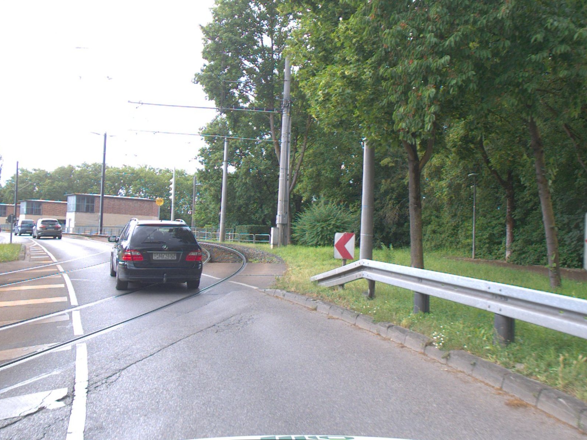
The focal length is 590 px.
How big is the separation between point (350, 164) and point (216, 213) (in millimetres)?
16471

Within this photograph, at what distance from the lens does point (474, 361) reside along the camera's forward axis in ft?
19.6

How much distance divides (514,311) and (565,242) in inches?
787

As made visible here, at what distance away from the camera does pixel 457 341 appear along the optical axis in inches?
258

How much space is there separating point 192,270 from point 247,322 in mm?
3164

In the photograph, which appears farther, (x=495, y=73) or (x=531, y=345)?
(x=495, y=73)

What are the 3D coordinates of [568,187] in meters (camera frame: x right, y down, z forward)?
(11.26, -1.26, 24.56)

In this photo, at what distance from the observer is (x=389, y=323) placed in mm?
7900

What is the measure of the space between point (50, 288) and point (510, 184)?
2414cm

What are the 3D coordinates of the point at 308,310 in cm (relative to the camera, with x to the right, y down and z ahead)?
(25, 145, 1001)

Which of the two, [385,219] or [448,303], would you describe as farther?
[385,219]

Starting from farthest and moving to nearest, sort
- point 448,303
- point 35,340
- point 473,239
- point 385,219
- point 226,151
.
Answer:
point 226,151 > point 385,219 > point 473,239 > point 448,303 > point 35,340

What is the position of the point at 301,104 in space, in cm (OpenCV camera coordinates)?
(52, -705, 3799)

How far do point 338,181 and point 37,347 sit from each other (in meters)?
36.8

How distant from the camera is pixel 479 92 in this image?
11.0 metres

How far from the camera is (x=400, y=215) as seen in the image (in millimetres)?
37492

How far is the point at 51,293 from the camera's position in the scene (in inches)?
455

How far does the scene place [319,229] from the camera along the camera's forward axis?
3075 centimetres

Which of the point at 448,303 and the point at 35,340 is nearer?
the point at 35,340

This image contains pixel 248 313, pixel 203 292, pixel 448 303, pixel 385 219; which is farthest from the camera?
pixel 385 219

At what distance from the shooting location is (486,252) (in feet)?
93.3

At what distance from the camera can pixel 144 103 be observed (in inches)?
1214

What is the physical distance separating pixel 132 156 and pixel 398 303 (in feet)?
116
